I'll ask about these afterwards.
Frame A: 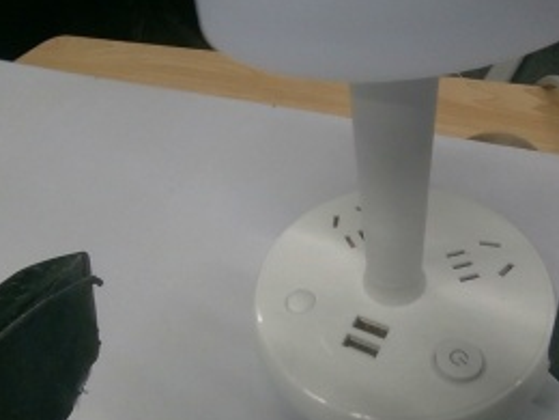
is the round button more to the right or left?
Right.
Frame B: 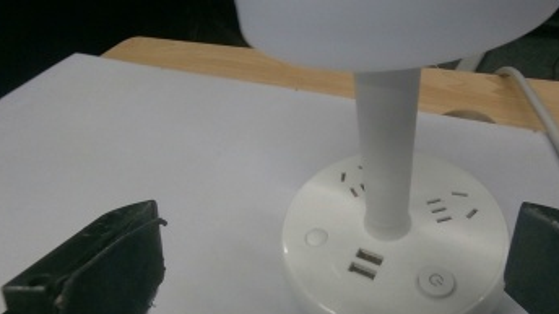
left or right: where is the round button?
Right.
